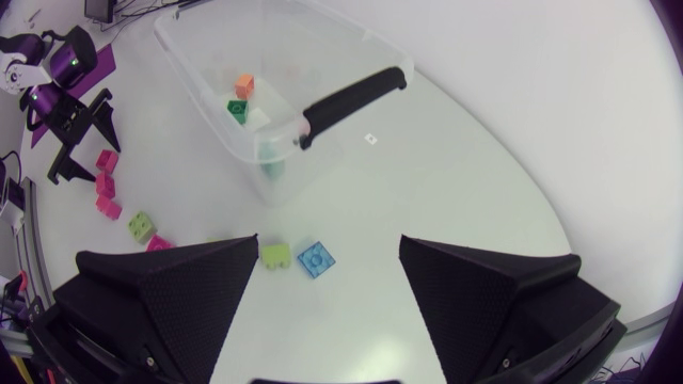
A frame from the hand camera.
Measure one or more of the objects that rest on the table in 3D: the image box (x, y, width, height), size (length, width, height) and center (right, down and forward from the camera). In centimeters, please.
lime green toy block: [128, 211, 29, 33]; [3.7, 3.6, 2.2]; [-25.5, 5.3, 23.6] cm

